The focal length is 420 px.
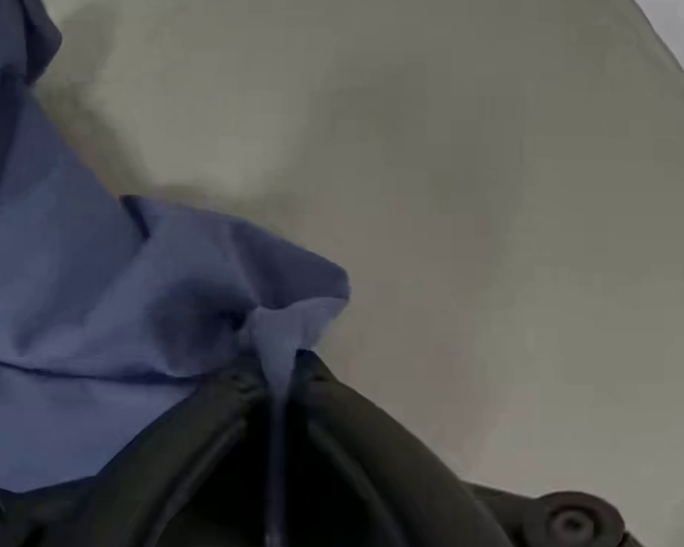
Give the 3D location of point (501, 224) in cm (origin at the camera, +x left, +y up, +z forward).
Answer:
(-8.4, 2.3, 21.3)

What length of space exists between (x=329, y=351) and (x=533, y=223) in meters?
0.14

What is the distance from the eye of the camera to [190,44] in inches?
5.94

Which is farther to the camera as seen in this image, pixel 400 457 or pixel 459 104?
pixel 459 104

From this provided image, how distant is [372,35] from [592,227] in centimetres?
18.6

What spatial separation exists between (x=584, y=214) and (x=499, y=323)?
0.345ft

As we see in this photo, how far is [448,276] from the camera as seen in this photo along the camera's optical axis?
196mm

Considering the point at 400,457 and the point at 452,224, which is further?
the point at 452,224

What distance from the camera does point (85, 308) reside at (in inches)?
4.99

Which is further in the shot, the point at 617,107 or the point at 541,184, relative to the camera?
the point at 617,107

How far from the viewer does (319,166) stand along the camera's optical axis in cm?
17.2

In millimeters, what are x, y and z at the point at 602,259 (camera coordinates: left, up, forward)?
(-172, 0, 251)

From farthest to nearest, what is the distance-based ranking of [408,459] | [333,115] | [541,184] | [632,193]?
1. [632,193]
2. [541,184]
3. [333,115]
4. [408,459]

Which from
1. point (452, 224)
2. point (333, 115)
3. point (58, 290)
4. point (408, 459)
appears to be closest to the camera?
point (408, 459)

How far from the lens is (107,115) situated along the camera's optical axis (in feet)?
0.45

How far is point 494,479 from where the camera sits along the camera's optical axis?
20.2 cm

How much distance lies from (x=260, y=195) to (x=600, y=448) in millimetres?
267

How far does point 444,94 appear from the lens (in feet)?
0.68

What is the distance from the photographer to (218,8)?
0.16 m

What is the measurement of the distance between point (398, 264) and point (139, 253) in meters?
0.11

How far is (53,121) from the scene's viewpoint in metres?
0.12

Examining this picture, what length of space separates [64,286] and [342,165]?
0.12m

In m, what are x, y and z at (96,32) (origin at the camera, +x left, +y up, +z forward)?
(0.102, 0.097, 0.133)
